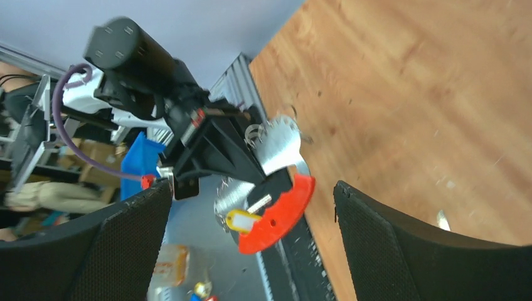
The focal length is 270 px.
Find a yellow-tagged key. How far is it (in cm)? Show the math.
Position in the image: (241, 219)
Opposite edges: (238, 231), (245, 210)
Apparent size = sqrt((245 - 238)**2 + (231 - 210)**2) = 22 px
Physical size ~ 2.2 cm
Distance from the camera = focal length * physical size / apparent size = 270 * 2.2 / 22 = 27.0 cm
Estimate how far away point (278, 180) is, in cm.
25.8
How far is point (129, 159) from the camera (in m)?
0.915
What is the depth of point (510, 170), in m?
0.293
